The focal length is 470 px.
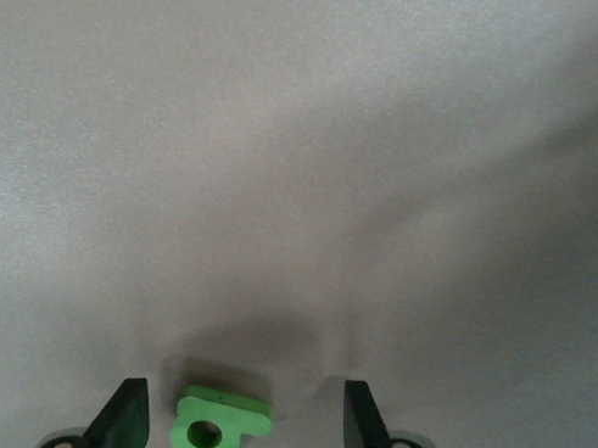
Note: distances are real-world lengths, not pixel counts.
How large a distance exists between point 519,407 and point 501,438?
13 millimetres

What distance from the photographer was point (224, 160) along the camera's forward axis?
5.87 inches

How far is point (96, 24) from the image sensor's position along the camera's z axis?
14.2 centimetres

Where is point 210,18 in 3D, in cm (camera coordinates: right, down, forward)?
(-2.7, -6.2, 14.3)

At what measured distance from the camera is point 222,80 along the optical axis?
146 mm

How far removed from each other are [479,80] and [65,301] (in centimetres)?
15.1

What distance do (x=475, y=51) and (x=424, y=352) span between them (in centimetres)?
9.8

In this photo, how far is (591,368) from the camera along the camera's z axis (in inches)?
6.48

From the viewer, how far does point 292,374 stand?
159 mm

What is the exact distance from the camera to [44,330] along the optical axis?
153 millimetres

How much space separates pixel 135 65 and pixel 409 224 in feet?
0.33

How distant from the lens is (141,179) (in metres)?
0.15

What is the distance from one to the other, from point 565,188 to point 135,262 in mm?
141

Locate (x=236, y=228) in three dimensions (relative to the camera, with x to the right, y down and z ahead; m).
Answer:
(-0.020, 0.001, 0.152)

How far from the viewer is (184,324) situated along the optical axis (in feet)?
0.51

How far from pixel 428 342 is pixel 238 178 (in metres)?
0.08

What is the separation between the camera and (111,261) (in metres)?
0.15

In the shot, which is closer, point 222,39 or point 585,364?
point 222,39

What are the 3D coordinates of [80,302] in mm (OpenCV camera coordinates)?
(-73, 26, 153)
